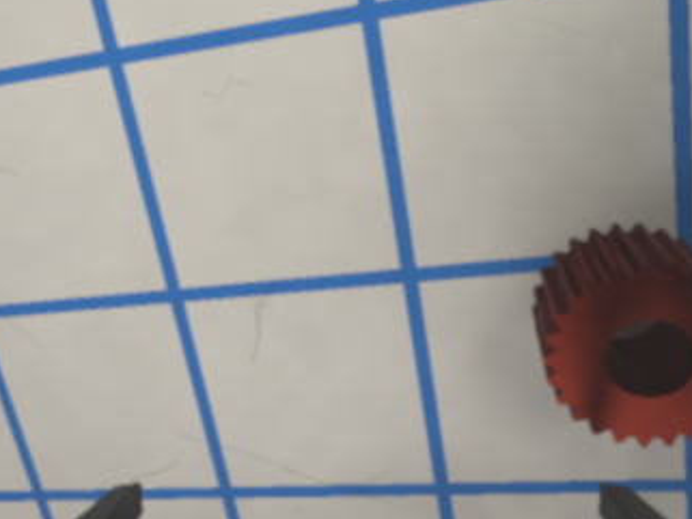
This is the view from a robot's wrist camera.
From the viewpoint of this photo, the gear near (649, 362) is 4.5 inches away.
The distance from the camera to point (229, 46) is 4.6 inches.
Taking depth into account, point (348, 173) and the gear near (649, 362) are 2.6 inches apart.
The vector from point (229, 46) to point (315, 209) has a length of 1.4 inches.
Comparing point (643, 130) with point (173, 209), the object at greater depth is point (173, 209).
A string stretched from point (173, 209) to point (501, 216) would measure 2.7 inches.
